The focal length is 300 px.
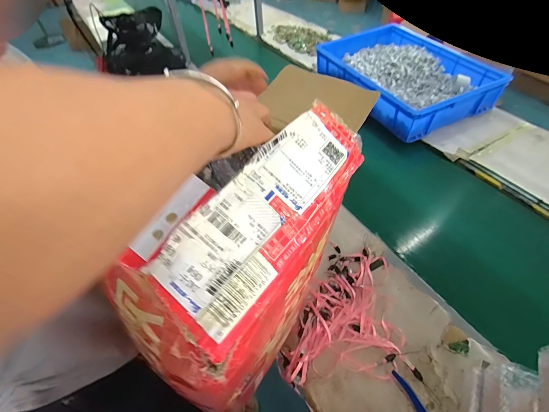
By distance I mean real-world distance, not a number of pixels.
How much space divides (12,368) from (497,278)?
1022 millimetres

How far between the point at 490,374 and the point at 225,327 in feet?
1.453

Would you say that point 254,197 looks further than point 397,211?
No

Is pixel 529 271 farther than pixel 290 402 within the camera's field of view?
No

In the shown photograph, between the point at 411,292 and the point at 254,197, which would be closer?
the point at 254,197

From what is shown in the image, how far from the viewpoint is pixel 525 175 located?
925 mm

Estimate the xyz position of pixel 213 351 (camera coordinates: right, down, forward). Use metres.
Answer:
(-0.041, 0.099, 0.204)

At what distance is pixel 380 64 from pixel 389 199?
22.76 inches

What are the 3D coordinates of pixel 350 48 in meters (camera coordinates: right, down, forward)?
(0.354, -0.733, 1.399)

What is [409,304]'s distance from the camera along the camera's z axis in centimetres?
65.2

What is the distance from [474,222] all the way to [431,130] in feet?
1.195

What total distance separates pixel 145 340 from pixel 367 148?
115.9cm

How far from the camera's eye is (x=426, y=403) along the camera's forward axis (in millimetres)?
544

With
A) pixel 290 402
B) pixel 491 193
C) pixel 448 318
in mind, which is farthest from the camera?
pixel 290 402

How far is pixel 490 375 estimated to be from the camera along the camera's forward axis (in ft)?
1.427

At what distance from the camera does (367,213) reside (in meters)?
1.289

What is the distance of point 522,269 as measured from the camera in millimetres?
801

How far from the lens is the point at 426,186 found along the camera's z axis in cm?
107.7

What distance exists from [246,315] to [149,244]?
99 mm

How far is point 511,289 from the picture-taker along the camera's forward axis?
794mm

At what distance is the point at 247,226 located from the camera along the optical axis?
24.5 cm

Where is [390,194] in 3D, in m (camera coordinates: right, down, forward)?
(0.467, -0.046, 1.208)

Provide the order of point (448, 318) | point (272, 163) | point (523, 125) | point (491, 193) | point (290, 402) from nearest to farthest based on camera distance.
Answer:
point (272, 163) < point (448, 318) < point (491, 193) < point (523, 125) < point (290, 402)
